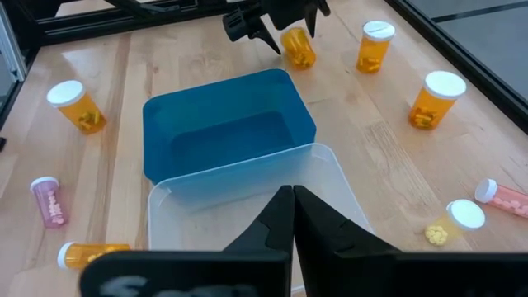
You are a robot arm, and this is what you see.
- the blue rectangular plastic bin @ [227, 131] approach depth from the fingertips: 267 millimeters
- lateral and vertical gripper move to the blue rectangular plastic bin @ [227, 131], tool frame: left 65 millimeters / down 53 millimeters
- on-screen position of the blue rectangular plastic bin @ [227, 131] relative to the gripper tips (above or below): above
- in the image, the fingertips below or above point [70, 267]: above
